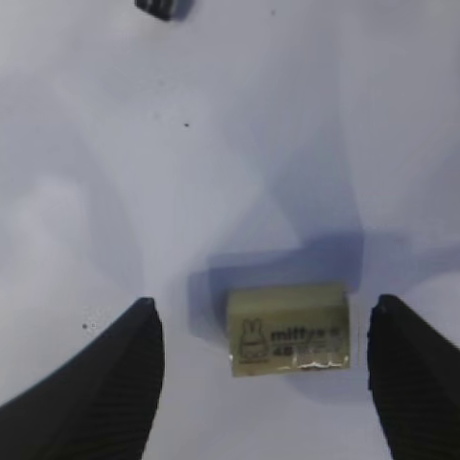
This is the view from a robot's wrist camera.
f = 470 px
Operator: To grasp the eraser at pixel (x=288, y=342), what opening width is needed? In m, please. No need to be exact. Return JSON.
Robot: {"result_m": 0.03}
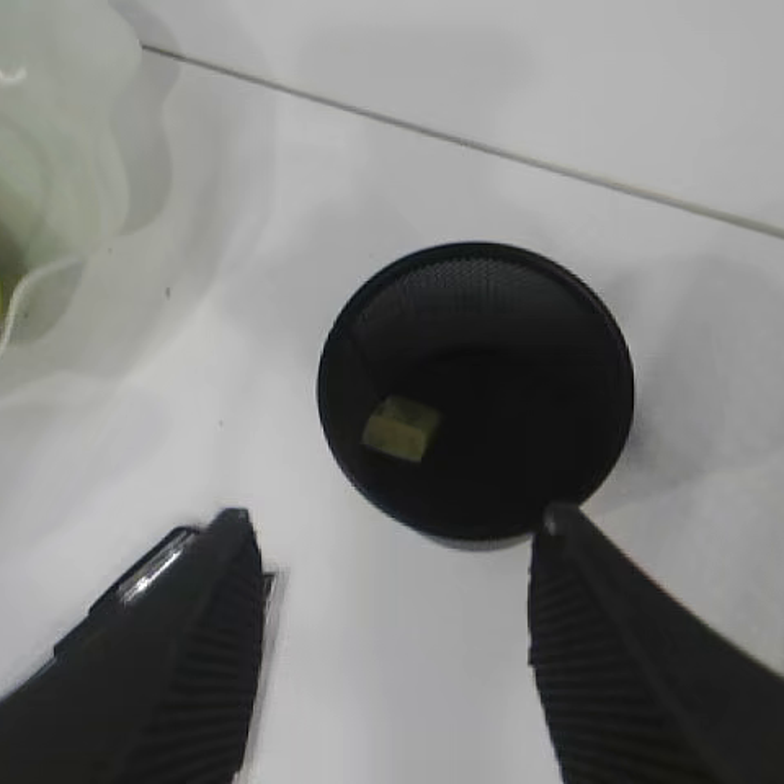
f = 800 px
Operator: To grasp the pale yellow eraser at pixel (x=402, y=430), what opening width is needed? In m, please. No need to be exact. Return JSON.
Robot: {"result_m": 0.02}
